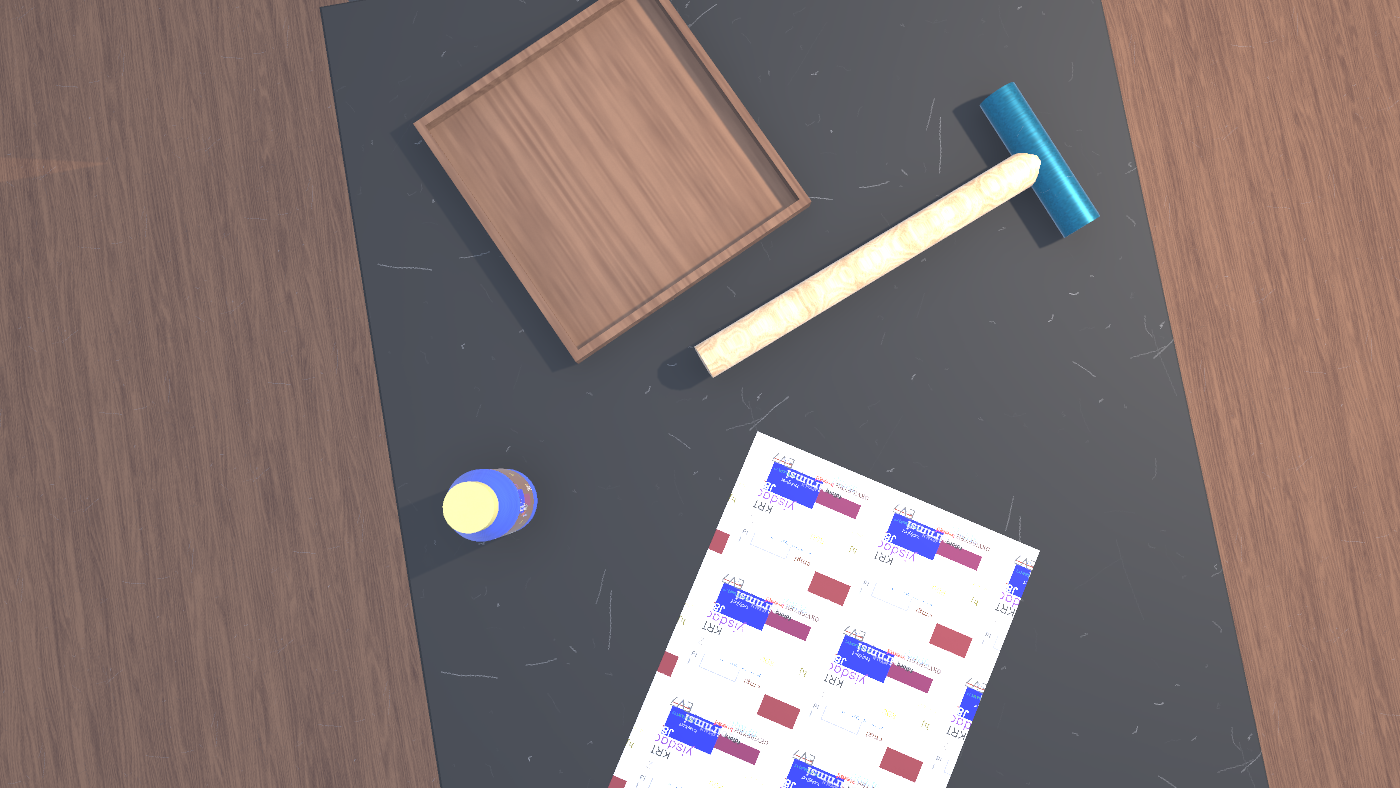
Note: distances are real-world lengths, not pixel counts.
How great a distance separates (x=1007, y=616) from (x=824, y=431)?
0.581 ft

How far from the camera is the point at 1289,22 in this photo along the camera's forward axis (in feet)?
4.561

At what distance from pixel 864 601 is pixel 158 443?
1.079m

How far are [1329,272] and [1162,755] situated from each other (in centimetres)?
96.9

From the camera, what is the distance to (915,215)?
685 millimetres

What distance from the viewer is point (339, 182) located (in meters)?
1.377

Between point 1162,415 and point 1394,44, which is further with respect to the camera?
point 1394,44

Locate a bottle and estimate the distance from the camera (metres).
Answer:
(489, 503), 0.582 metres

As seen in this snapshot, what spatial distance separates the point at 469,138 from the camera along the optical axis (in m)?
0.706

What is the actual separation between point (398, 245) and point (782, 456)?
307 mm

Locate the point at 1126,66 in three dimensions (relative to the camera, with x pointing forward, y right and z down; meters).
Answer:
(1.386, 0.591, -0.454)

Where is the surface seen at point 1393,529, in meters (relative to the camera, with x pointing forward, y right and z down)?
(1.340, 0.928, 0.181)

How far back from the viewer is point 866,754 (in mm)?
678

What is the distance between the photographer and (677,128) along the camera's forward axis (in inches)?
27.81

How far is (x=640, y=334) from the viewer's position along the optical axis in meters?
0.699

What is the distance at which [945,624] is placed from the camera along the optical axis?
68.4cm
